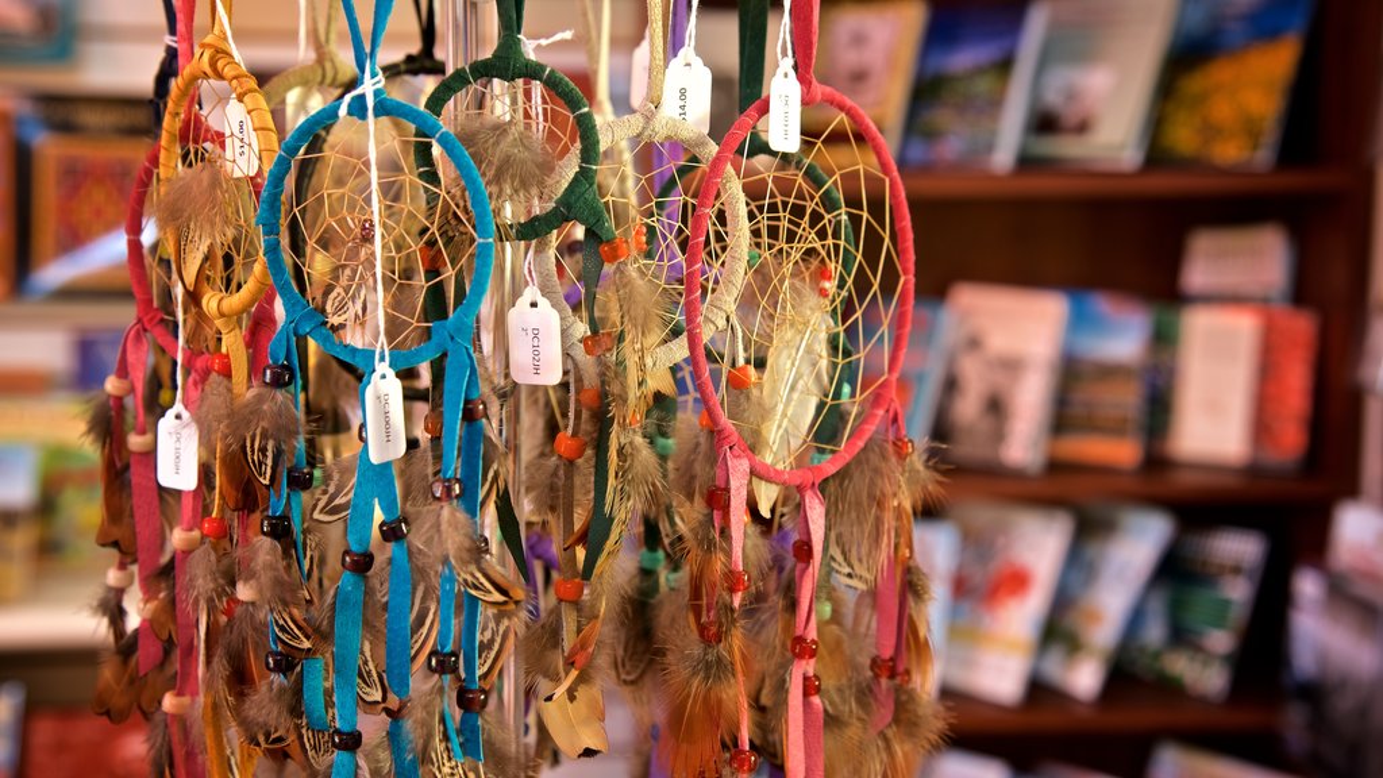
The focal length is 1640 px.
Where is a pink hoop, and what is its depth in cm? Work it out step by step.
Location: (698, 261)
Endpoints: (790, 485), (811, 3)
Size in pixels = sqrt((811 - 790)^2 + (485 - 3)^2) = 482 px
True size ≈ 15.1 cm
Distance from the camera = focal length * true size / size in pixels = 1640 * 15.1 / 482 = 51.4 cm
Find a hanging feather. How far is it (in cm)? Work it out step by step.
Location: (196, 216)
Endpoints: (185, 288), (208, 160)
Size in pixels = sqrt((208 - 185)^2 + (288 - 160)^2) = 130 px
True size ≈ 4.0 cm
Distance from the camera = focal length * true size / size in pixels = 1640 * 4.0 / 130 = 50.5 cm
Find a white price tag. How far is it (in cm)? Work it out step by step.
Location: (385, 418)
Endpoints: (384, 365), (386, 461)
Size in pixels = sqrt((386 - 384)^2 + (461 - 365)^2) = 96 px
True size ≈ 2.9 cm
Distance from the camera = focal length * true size / size in pixels = 1640 * 2.9 / 96 = 49.5 cm
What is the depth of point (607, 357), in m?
0.514
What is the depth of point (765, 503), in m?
0.536
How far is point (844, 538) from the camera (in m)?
0.539
